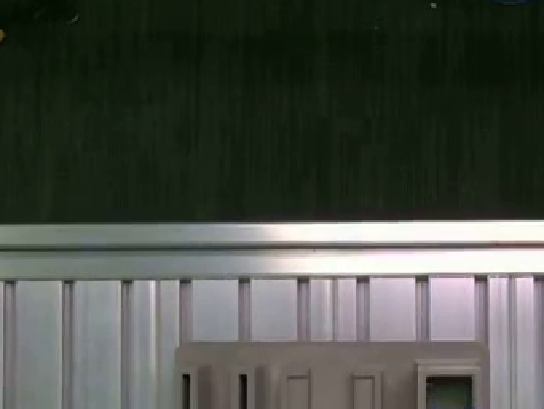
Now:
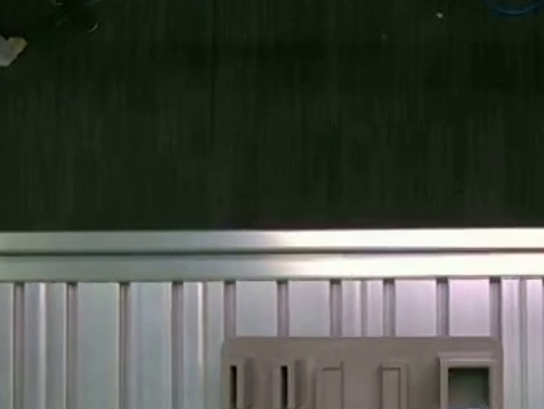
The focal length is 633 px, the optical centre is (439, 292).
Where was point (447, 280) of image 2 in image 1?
[427, 278]
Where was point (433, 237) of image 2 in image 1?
[412, 230]
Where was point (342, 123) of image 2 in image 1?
[331, 118]
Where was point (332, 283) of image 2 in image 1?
[300, 282]
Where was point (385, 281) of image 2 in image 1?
[358, 280]
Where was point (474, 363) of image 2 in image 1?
[456, 371]
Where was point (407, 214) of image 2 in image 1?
[399, 212]
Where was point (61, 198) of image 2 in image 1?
[40, 196]
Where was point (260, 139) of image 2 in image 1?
[247, 134]
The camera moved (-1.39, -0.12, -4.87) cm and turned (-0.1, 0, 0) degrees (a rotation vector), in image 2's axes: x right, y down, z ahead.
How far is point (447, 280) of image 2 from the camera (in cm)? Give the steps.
Same point in image 1: (427, 278)
Lens distortion: small
With the camera's turn undone = (427, 278) rotated by (0.1, 0, 0) degrees = (427, 277)
Parallax in x = 427 − 447 = -20 px
Pixels from centre = 427 − 439 = -12 px
Depth = (focal length × move right − pixels from centre × move ahead) ÷ parallax = (633 × (-1.39) − (-12) × (-4.87)) ÷ (-20) = (-879.87 − 58.44) ÷ (-20) = -938.31 ÷ (-20) = 46.9 cm
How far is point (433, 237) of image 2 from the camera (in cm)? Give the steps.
Same point in image 1: (412, 230)
Lens distortion: small
With the camera's turn undone = (412, 230) rotated by (0.1, 0, 0) degrees = (412, 229)
Parallax in x = 412 − 433 = -21 px
Pixels from centre = 412 − 439 = -27 px
Depth = (focal length × move right − pixels from centre × move ahead) ÷ parallax = (633 × (-1.39) − (-27) × (-4.87)) ÷ (-21) = (-879.87 − 131.49) ÷ (-21) = -1011.36 ÷ (-21) = 48.2 cm
